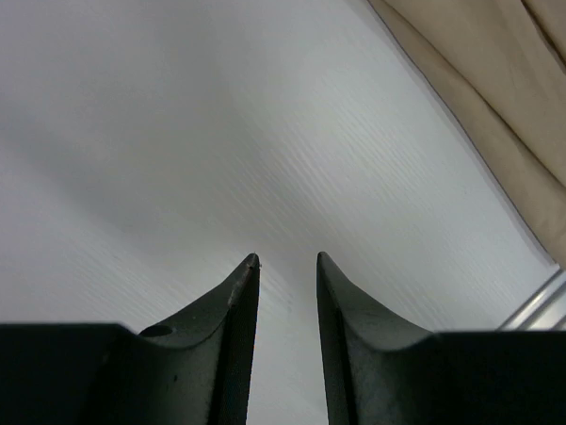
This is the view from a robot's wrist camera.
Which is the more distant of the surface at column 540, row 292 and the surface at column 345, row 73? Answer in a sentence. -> For the surface at column 540, row 292 versus the surface at column 345, row 73, the deeper object is the surface at column 540, row 292.
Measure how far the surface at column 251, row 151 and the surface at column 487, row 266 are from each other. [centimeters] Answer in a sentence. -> Measured point to point, the surface at column 251, row 151 and the surface at column 487, row 266 are 21.6 centimetres apart.
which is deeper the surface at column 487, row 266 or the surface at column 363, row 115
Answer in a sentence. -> Given the surface at column 487, row 266 and the surface at column 363, row 115, the farther one from the lens is the surface at column 487, row 266.
